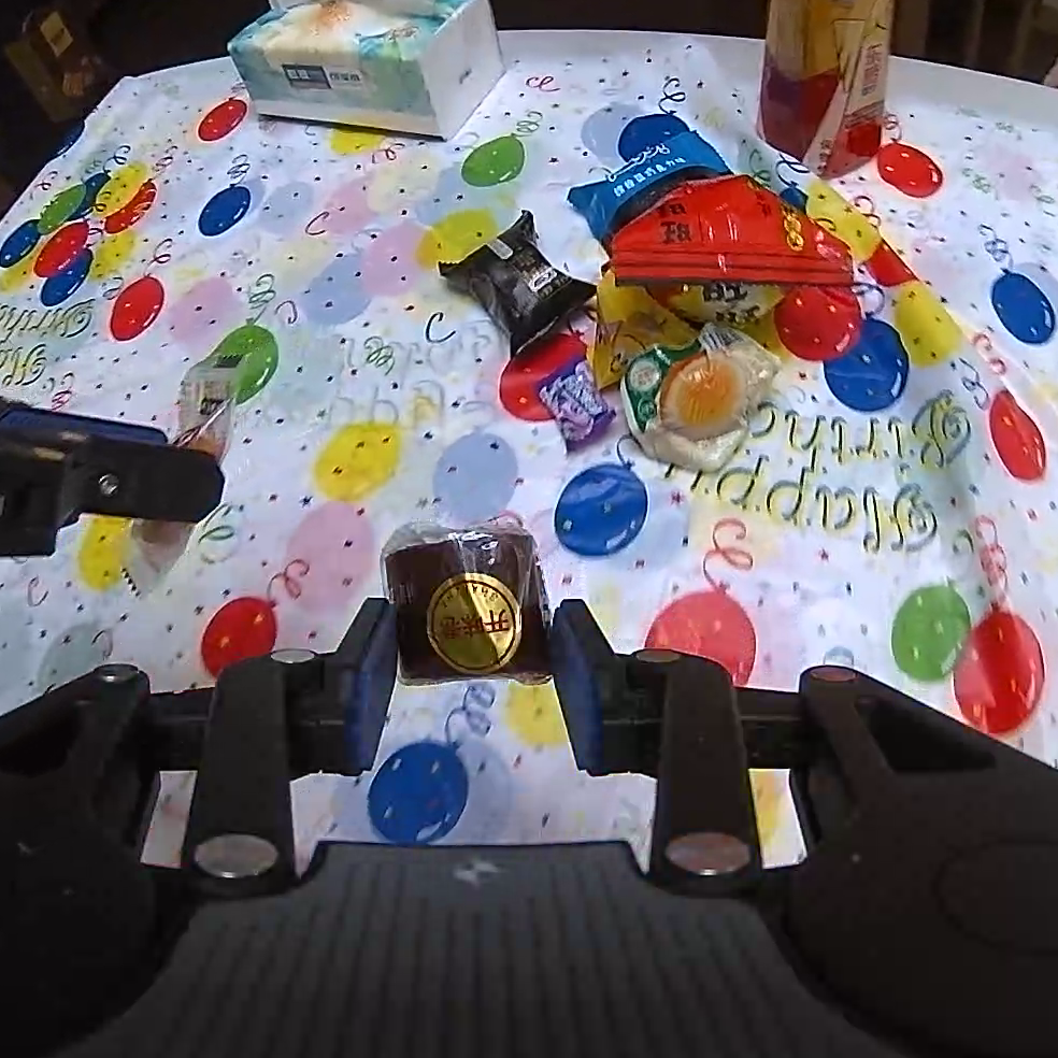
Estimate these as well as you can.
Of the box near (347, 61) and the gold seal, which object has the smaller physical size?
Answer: The gold seal
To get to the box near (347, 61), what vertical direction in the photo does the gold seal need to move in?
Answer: Up
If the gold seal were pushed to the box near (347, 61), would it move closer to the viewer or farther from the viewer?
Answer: Farther
